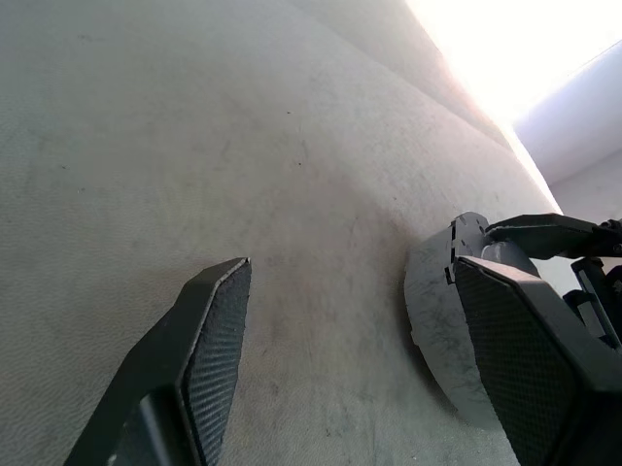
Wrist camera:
Measure the spot at pixel 251,108 to the spot at pixel 305,71, straight line.
A: 0.195 meters
B: 0.114 meters
C: 0.067 meters
Answer: C
Tell me if the spot at pixel 253,415 is farther away than the spot at pixel 251,108.
A: Yes
B: No
Answer: B
Is the camera closer to the spot at pixel 318,222 than to the spot at pixel 305,71?
A: Yes
B: No
Answer: A
In this picture, how far from the camera is the spot at pixel 319,134?
A: 0.314 meters
B: 0.188 meters
Answer: B
Compared with the spot at pixel 532,218, is the spot at pixel 360,379 farther from the camera?
A: No
B: Yes
Answer: A
Any idea how far the spot at pixel 253,415 is from the spot at pixel 532,218?
A: 0.121 meters
B: 0.061 meters
C: 0.170 meters
D: 0.086 meters
Answer: C
